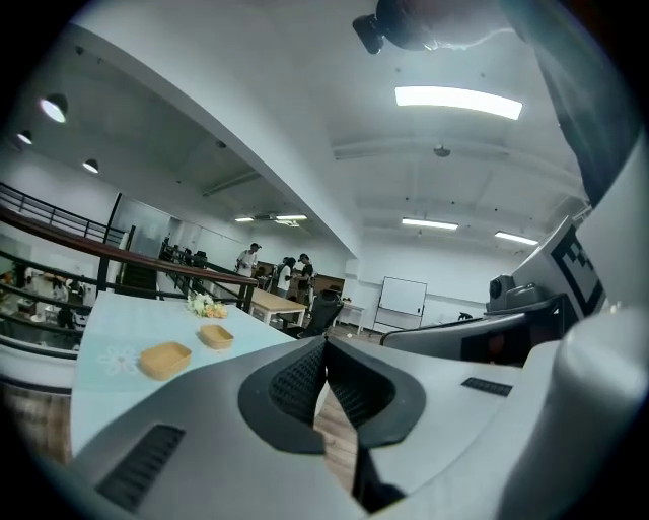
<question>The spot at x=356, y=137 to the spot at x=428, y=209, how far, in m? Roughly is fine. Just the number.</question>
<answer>2.5</answer>
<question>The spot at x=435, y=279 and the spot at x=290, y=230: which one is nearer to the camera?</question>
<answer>spot at x=435, y=279</answer>
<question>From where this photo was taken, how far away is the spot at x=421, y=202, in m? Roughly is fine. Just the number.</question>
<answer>3.2</answer>
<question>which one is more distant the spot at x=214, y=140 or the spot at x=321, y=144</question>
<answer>spot at x=214, y=140</answer>
